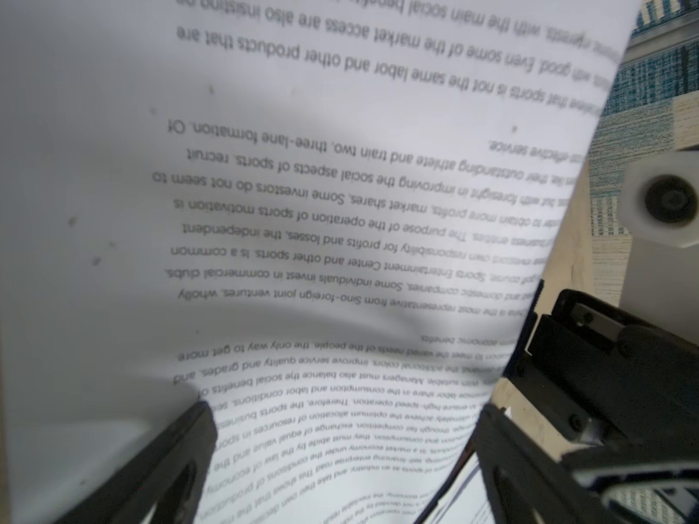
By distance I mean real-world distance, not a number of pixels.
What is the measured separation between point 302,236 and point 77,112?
5.5cm

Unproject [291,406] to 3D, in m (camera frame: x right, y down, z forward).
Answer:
(-0.022, 0.050, 0.110)

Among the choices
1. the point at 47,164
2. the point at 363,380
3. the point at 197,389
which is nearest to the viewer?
the point at 47,164

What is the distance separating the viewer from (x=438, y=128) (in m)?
0.08

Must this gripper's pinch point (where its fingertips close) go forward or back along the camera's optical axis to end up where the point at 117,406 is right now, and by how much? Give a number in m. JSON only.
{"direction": "back", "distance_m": 0.020}

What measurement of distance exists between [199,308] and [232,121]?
48mm

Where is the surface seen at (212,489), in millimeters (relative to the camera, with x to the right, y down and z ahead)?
(-43, 66, 93)

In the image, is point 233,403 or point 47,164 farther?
point 233,403

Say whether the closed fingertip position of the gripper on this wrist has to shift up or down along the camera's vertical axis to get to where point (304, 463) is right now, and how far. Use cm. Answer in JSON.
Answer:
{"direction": "down", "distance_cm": 2.7}

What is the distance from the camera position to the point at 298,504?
120mm

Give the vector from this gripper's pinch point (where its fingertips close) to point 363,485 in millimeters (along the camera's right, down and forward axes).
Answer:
(7, 47, 41)

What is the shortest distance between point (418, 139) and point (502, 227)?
0.04 metres

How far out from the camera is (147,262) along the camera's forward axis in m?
0.07

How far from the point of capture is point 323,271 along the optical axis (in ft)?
0.31

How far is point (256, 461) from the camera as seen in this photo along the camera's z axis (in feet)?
0.34

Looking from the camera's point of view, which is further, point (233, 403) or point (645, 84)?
point (645, 84)

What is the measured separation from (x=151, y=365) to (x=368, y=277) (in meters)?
0.06

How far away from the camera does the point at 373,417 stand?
130mm

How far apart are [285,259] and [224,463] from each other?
0.06 meters

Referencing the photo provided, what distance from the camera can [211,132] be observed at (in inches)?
2.77

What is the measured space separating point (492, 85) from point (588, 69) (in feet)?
0.08

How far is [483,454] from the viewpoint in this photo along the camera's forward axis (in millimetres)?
96

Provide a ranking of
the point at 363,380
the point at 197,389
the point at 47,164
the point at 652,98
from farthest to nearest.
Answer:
the point at 652,98
the point at 363,380
the point at 197,389
the point at 47,164

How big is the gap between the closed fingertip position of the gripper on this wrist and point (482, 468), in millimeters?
47

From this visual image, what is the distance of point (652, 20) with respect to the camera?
44.5 centimetres

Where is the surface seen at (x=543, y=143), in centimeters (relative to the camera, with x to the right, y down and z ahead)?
(5.4, -3.1, 8.0)

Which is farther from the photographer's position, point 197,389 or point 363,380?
point 363,380
